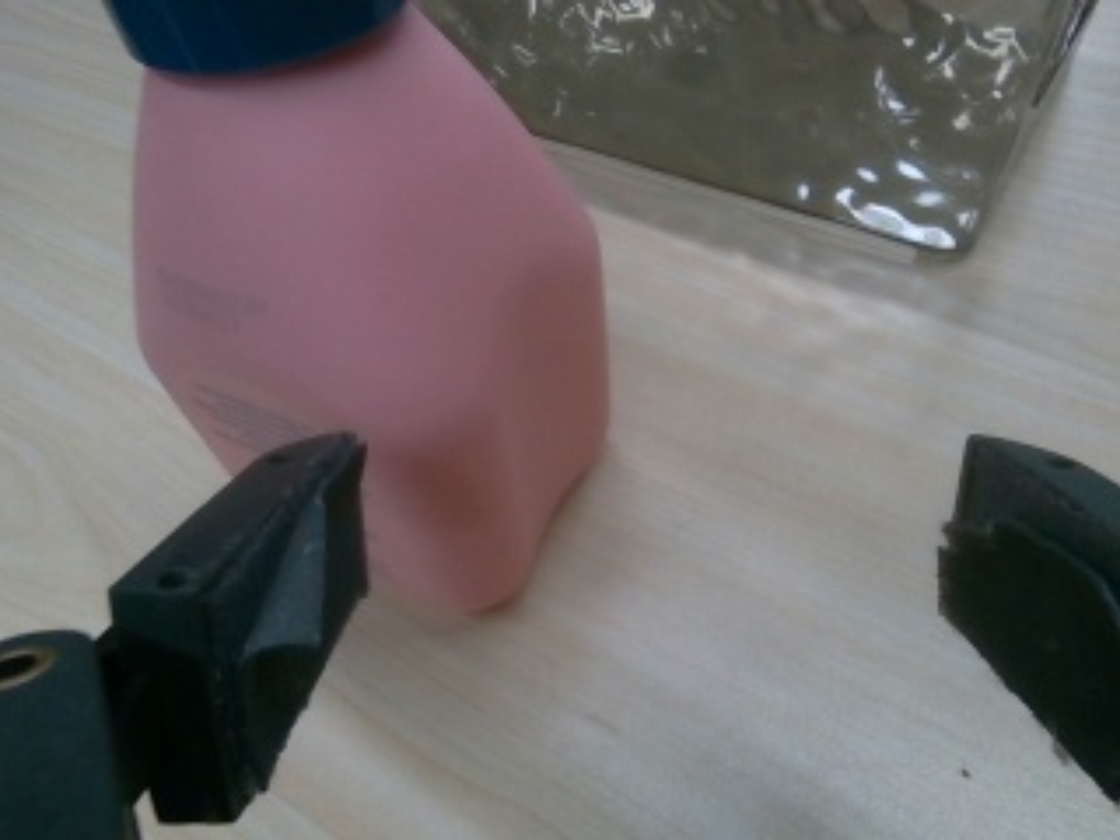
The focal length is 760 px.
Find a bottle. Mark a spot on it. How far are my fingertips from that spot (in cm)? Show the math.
Where the fingertips would meet: at (643, 464), depth ≈ 11.2 cm
Bottle: at (365, 246), depth ≈ 10.1 cm
Forward = object depth − fingertip depth = 10.1 − 11.2 = -1.1 cm
Right of the fingertips ≈ -3.8 cm
Down from the fingertips ≈ -2.9 cm
Distance = √(forward² + right² + down²) = √((-1.1)² + (-3.8)² + (-2.9)²) = 4.9 cm
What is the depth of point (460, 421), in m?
0.118
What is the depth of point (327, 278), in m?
0.101
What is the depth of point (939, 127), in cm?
20.2
